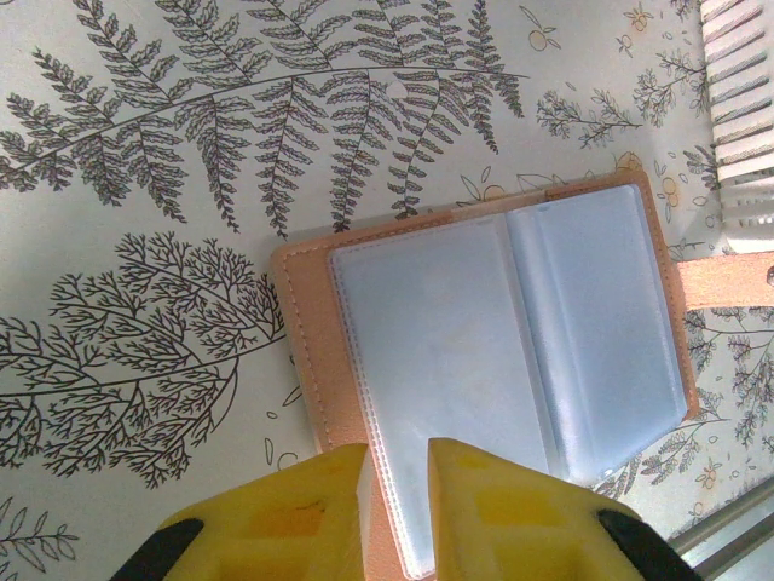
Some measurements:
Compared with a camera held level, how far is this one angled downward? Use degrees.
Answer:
64 degrees
